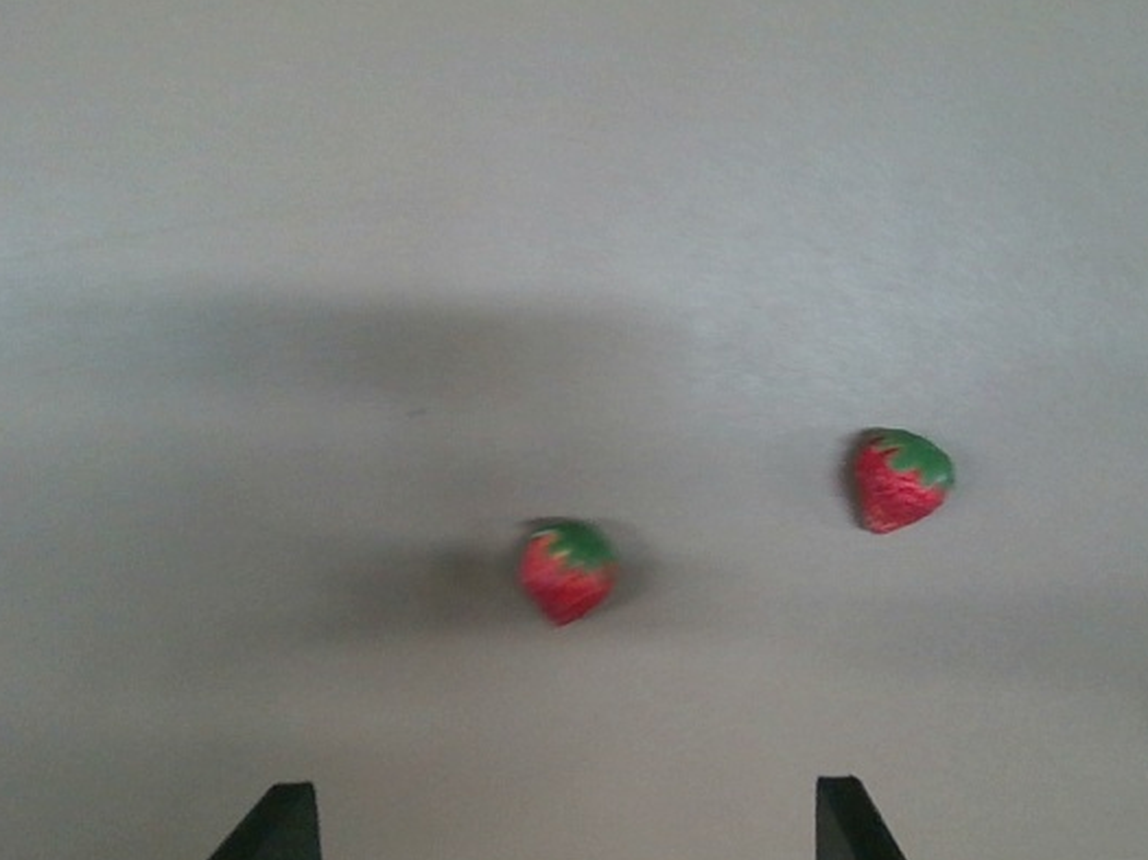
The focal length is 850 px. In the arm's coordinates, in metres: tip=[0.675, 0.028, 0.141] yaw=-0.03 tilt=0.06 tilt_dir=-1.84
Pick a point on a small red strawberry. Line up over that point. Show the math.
Small red strawberry: at (567, 559)
Where the gripper would land: (593, 600)
Error right in the image ≈ -0.008 m
Error up in the image ≈ 0.015 m
Image right, in the arm's axes = (cos(yaw), sin(yaw)) = (cos(-0.03), sin(-0.03)) = (1.000, -0.030)
Image up, in the arm's axes = (-sin(yaw), cos(yaw)) = (0.030, 1.000)
Move = error right · image right + error up · image up = -0.008 · (1.000, -0.030) + 0.015 · (0.030, 1.000) = (-0.008, 0.015) m
Goal = tip + move = (0.675, 0.028) + (-0.008, 0.015) = (0.667, 0.043) m
Length of the move = √((-0.008)² + 0.015²) = 0.017 m
Lined up before the move (within 0.02 m)? 0.017 < 0.02, so yes
